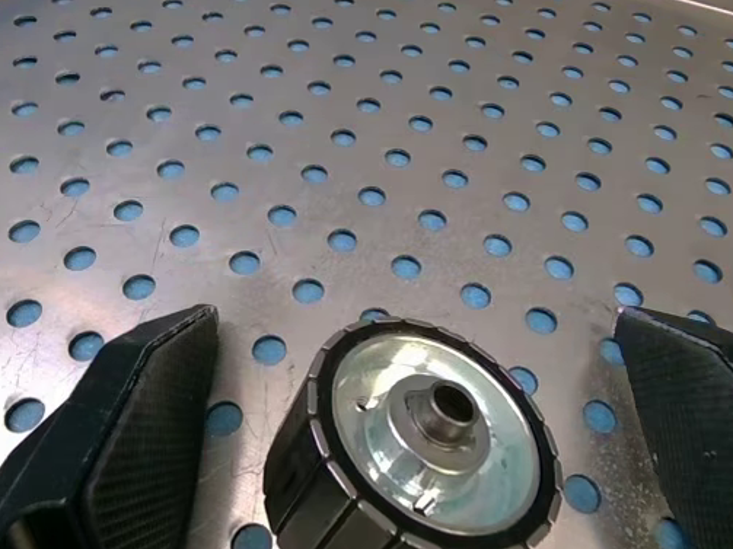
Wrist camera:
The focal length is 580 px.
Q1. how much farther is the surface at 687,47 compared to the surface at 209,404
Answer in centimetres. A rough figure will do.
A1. 9 cm.

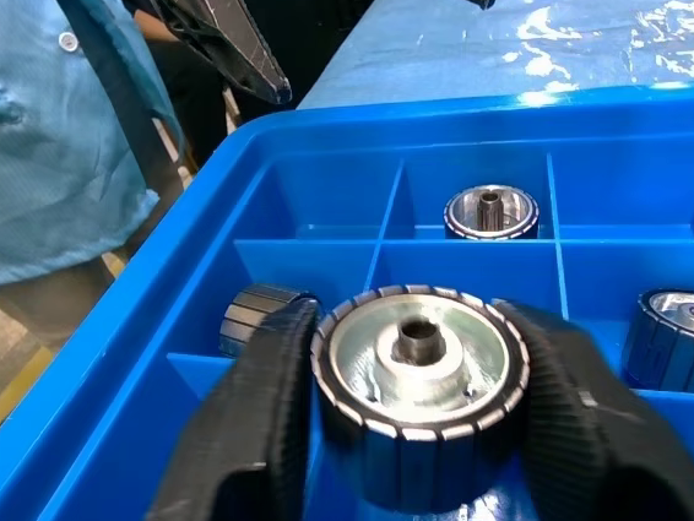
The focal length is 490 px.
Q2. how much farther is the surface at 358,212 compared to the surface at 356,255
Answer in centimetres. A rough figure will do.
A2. 5 cm.

